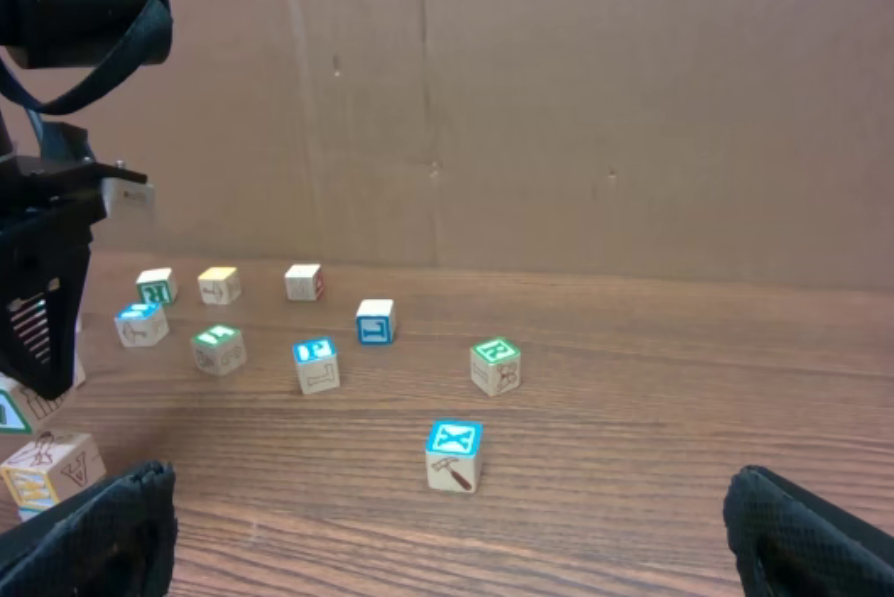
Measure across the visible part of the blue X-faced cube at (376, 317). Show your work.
Physical span: about 3.9 cm
Edges: (376, 300), (376, 344)
Span in pixels = 344 - 300 = 44 px
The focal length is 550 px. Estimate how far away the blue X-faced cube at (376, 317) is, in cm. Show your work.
Depth = focal length * physical span / span in pixels = 550 * 3.9 / 44 = 48.8 cm
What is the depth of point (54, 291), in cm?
26.0
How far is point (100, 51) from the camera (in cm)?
24.0
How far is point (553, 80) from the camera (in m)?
0.54
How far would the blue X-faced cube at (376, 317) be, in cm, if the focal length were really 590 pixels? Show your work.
Depth = focal length * physical span / span in pixels = 590 * 3.9 / 44 = 52.3 cm
